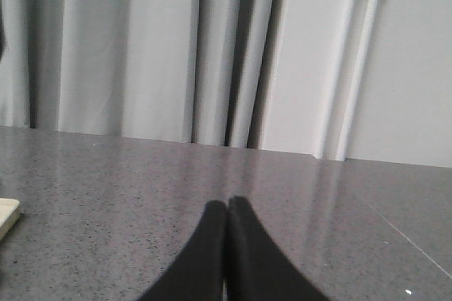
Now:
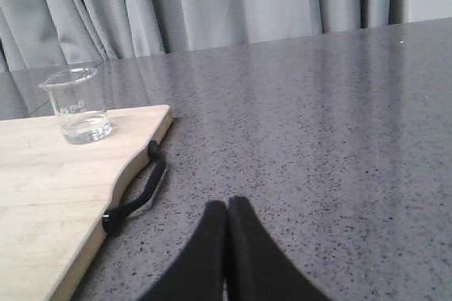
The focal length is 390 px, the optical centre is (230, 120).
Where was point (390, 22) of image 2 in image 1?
[247, 146]
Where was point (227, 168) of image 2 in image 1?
[65, 287]
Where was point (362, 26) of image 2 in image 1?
[225, 144]
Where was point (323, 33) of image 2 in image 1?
[191, 142]
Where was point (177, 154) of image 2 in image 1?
[14, 261]
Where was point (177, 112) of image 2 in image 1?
[27, 206]
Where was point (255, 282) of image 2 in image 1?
on the gripper
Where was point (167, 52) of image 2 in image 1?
[32, 127]
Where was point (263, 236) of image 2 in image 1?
on the gripper
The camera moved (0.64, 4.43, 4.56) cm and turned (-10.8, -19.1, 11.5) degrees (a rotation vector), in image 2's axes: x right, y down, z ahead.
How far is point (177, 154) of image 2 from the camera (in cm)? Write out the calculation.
Same point in image 1: (14, 261)
Lens distortion: small
Corrected for the turn = (14, 261) rotated by (10.8, 19.1, -11.5) degrees = (188, 194)
Shift in y = 194 − 154 = 40 px
Pixels from centre = 194 − 120 = 74 px
Depth = (focal length × move down − pixels from centre × move ahead) ÷ shift = (390 × 4.43 − 74 × 4.56) ÷ 40 = (1727.7 − 337.44) ÷ 40 = 1390.26 ÷ 40 = 34.8 cm
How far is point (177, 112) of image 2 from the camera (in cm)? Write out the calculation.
Same point in image 1: (27, 206)
Lens distortion: small
Corrected for the turn = (27, 206) rotated by (10.8, 19.1, -11.5) degrees = (186, 148)
Shift in y = 148 − 112 = 36 px
Pixels from centre = 148 − 120 = 28 px
Depth = (focal length × move down − pixels from centre × move ahead) ÷ shift = (390 × 4.43 − 28 × 4.56) ÷ 36 = (1727.7 − 127.68) ÷ 36 = 1600.02 ÷ 36 = 44.4 cm
